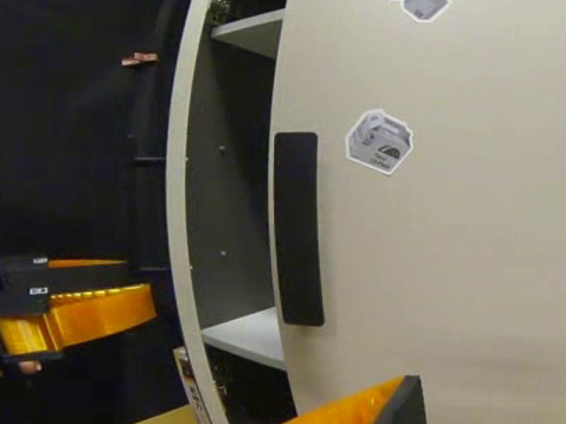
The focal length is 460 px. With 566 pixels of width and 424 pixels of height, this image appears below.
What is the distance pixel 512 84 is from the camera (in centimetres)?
27.6

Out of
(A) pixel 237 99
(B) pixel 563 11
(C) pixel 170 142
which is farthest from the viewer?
(A) pixel 237 99

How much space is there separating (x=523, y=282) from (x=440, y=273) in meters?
0.064

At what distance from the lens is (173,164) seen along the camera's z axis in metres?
0.569

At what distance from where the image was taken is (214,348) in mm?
617

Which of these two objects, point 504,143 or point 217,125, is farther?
point 217,125

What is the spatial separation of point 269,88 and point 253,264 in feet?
0.996

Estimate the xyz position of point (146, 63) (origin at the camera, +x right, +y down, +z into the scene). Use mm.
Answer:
(-509, -507, 1376)

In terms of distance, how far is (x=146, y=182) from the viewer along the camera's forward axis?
52.26 inches

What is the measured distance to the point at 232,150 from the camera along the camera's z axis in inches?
25.54

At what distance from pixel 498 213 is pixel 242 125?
0.450m

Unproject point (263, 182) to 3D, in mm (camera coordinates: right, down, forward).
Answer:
(-31, -49, 699)

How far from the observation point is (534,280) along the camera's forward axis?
284 millimetres

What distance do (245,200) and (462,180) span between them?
41.8cm

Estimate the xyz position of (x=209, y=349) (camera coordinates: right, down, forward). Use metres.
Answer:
(-0.124, 0.212, 0.611)

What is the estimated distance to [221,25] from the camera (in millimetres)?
583

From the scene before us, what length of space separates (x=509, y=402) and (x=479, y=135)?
0.829ft

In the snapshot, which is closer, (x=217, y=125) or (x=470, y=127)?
(x=470, y=127)

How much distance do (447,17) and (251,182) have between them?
0.435 metres

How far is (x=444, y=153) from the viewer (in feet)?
1.003

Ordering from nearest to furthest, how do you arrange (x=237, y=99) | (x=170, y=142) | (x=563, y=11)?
(x=563, y=11) → (x=170, y=142) → (x=237, y=99)

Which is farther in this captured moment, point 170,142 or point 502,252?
point 170,142

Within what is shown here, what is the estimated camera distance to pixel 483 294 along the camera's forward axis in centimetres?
30.5
